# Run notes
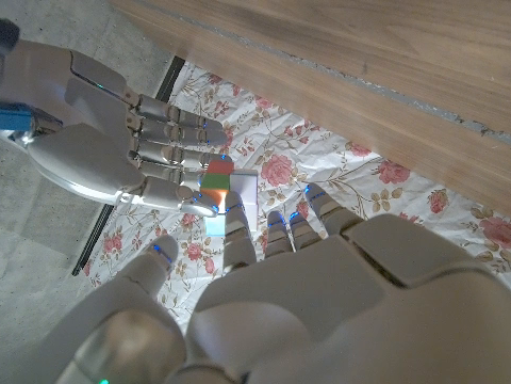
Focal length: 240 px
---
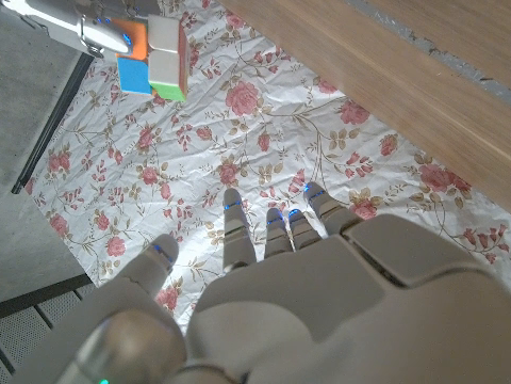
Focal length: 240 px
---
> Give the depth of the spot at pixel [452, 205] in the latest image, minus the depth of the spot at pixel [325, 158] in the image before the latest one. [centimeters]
-12.6 cm
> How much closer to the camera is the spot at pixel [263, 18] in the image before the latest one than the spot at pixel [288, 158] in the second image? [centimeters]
25.2 cm
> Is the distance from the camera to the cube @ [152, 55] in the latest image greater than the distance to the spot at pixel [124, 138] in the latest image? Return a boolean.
False
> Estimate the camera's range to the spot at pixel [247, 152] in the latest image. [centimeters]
Around 60.2 cm
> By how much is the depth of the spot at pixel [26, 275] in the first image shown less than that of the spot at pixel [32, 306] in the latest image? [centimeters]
39.9 cm
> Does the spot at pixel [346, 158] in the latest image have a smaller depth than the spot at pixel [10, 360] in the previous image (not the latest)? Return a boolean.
True
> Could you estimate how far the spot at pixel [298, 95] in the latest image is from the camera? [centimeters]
Around 56.4 cm
